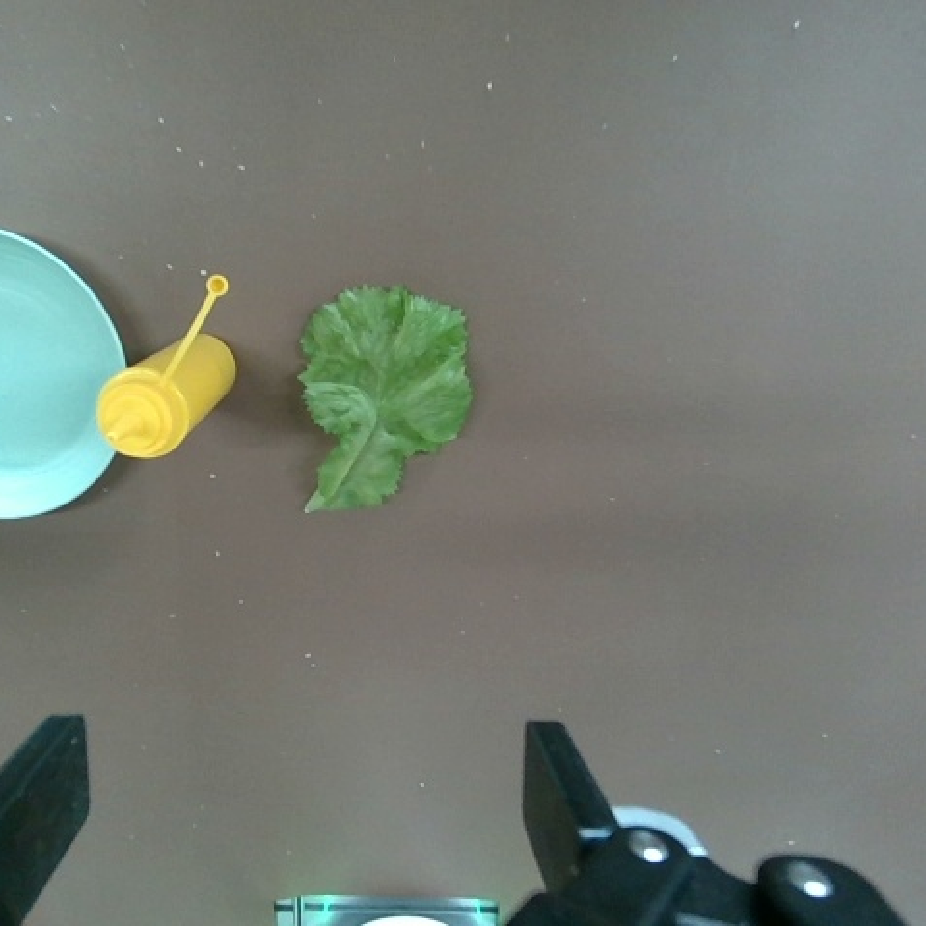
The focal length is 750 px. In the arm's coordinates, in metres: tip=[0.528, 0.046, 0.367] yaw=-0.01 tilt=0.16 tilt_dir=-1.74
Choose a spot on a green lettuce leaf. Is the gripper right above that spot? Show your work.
Green lettuce leaf: at (388, 390)
Going straight down, the gripper lands at: (353, 415)
Offset right in the picture: about 0.024 m
Offset up in the picture: about 0.014 m
Picture right, in the arm's axes = (cos(yaw), sin(yaw)) = (cos(-0.01), sin(-0.01)) = (1.000, -0.010)
Picture up, in the arm's axes = (-sin(yaw), cos(yaw)) = (0.010, 1.000)
Move = offset right * picture right + offset up * picture up = 0.024 * (1.000, -0.010) + 0.014 * (0.010, 1.000) = (0.024, 0.014) m
Target = tip + move = (0.528, 0.046) + (0.024, 0.014) = (0.552, 0.060) m
Length of the move = sqrt(0.024^2 + 0.014^2) = 0.028 m
Lined up (within 0.02 m)? 0.028 >= 0.02, so no
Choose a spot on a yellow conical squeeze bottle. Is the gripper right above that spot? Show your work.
Yellow conical squeeze bottle: at (153, 404)
Going straight down, the gripper lands at: (353, 415)
Offset right in the picture: about -0.094 m
Offset up in the picture: about 0.033 m
Picture right, in the arm's axes = (cos(yaw), sin(yaw)) = (cos(-0.01), sin(-0.01)) = (1.000, -0.010)
Picture up, in the arm's axes = (-sin(yaw), cos(yaw)) = (0.010, 1.000)
Move = offset right * picture right + offset up * picture up = -0.094 * (1.000, -0.010) + 0.033 * (0.010, 1.000) = (-0.094, 0.034) m
Target = tip + move = (0.528, 0.046) + (-0.094, 0.034) = (0.434, 0.080) m
Length of the move = sqrt((-0.094)^2 + 0.034^2) = 0.100 m
Lined up (within 0.02 m)? 0.100 >= 0.02, so no
